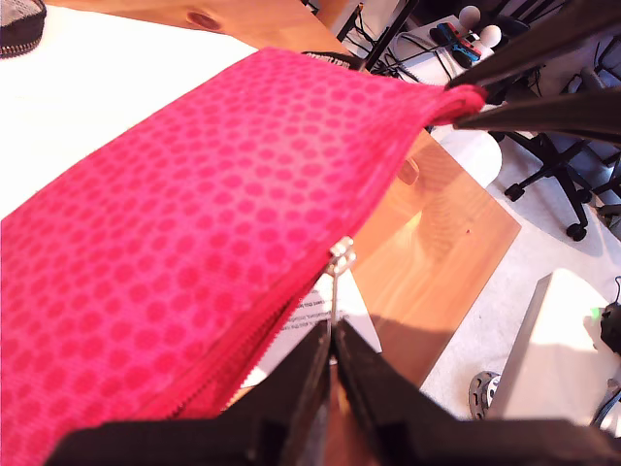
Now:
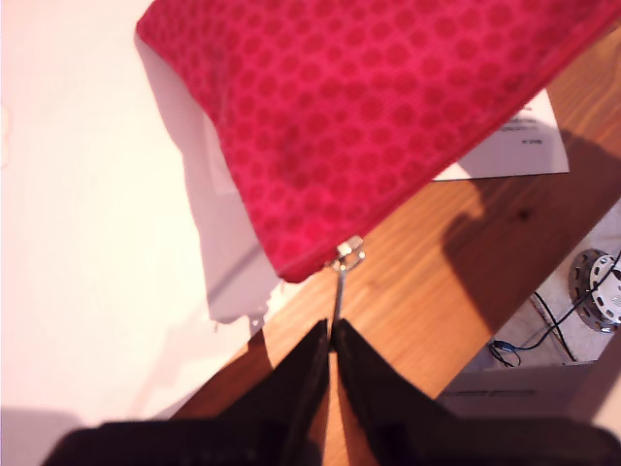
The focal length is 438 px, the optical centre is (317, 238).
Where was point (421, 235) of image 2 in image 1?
hidden
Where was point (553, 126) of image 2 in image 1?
[362, 312]
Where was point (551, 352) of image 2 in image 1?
out of view
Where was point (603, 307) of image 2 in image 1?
hidden
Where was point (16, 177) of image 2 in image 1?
out of view
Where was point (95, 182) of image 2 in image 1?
out of view
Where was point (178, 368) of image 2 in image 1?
out of view
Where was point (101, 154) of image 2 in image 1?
out of view
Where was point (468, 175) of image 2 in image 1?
hidden
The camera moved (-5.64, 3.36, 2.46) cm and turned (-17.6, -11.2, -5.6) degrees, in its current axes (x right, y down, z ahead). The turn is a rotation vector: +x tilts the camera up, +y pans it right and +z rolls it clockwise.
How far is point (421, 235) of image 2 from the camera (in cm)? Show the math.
Same point in image 1: hidden, so can't triangulate
Depth by eye ≈ 22.5 cm
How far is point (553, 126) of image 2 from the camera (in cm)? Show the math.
Same point in image 1: (362, 312)
Lens distortion: small
With the camera's turn undone = (362, 312) rotated by (17.6, 11.2, 5.6) degrees = (450, 185)
Disparity in x = 450 - 553 = -103 px
Pixels from centre = 450 - 317 = 133 px
Depth = (focal length * move right - pixels from centre * move ahead) / disparity = (438 * (-5.64) - 133 * 2.46) / (-103) = (-2470.32 - 327.18) / (-103) = -2797.5 / (-103) = 27.2 cm
